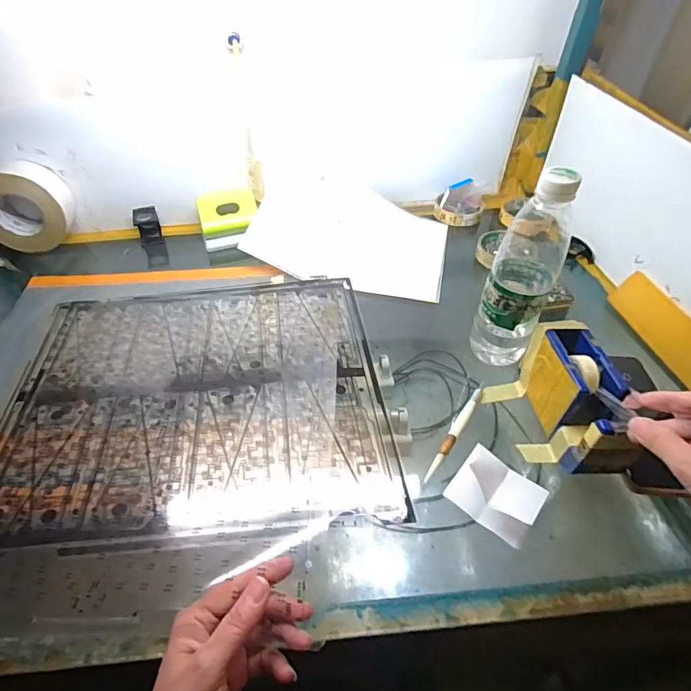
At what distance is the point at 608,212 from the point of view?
2.179ft

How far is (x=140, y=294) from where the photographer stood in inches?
24.71

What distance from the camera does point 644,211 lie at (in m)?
0.600

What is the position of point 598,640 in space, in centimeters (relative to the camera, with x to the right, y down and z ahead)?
(51.5, 60.7, 102.9)

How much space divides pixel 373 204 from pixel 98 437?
540 mm

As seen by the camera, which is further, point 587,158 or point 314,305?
point 587,158

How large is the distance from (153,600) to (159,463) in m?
0.142

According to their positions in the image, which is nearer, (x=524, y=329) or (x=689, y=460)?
(x=689, y=460)

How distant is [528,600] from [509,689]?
31.68 inches

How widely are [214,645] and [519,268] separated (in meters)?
0.452

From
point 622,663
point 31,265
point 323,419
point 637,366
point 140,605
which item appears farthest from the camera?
point 622,663

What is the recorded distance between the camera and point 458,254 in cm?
82.1

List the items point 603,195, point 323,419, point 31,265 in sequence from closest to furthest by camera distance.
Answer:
point 323,419 < point 603,195 < point 31,265

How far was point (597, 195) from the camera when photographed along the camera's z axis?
0.680 m

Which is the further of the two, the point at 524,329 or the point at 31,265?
the point at 31,265

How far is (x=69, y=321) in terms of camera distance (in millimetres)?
578

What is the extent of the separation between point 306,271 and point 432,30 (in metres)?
0.464

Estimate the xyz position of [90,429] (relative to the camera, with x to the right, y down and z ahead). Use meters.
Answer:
(-0.287, 0.091, 0.460)

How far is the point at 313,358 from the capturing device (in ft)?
1.776

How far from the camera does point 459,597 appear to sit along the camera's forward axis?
379 mm

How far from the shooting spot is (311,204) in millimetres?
687

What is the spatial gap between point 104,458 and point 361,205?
1.746 ft

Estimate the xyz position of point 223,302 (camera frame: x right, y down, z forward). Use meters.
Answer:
(-0.181, -0.066, 0.613)
